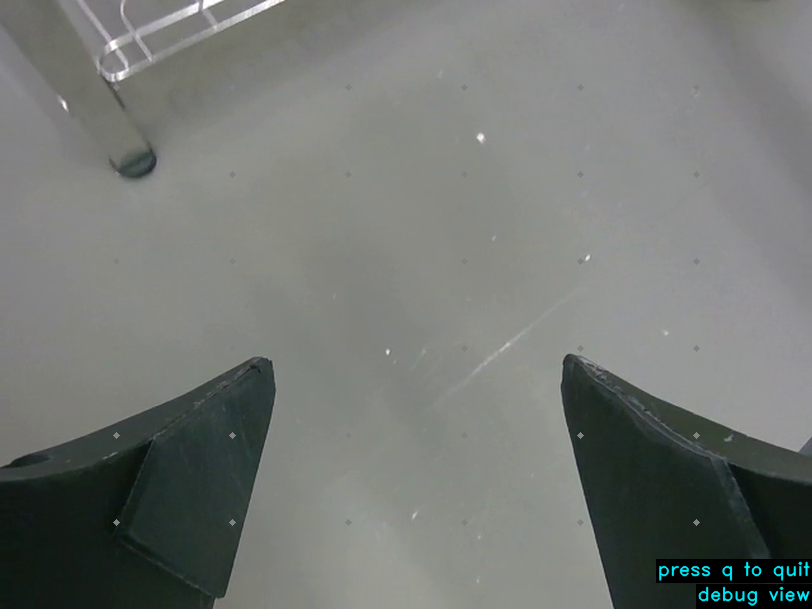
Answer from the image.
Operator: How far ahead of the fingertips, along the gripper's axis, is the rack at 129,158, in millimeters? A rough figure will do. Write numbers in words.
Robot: one hundred fifty-four millimetres
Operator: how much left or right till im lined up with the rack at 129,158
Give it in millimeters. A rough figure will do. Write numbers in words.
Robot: one hundred fifty-nine millimetres left
